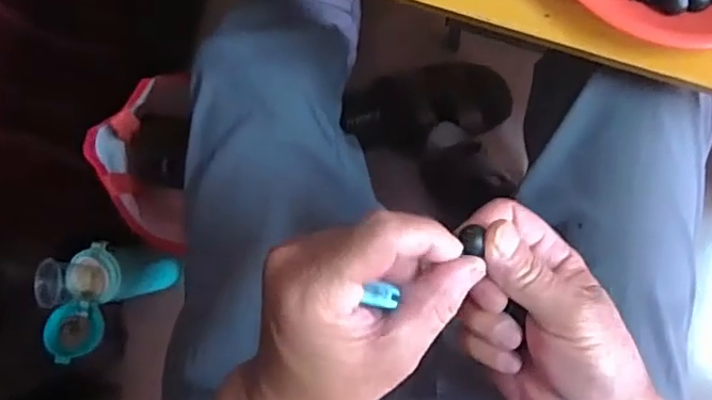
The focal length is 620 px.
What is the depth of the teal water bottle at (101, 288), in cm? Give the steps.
Endpoints: (52, 361), (176, 260)
Real size ≈ 18.6 cm
Size in pixels = √((176 - 52)² + (361 - 260)²) = 160 px
Depth = focal length × real size / size in pixels = 620 × 18.6 / 160 = 72.1 cm
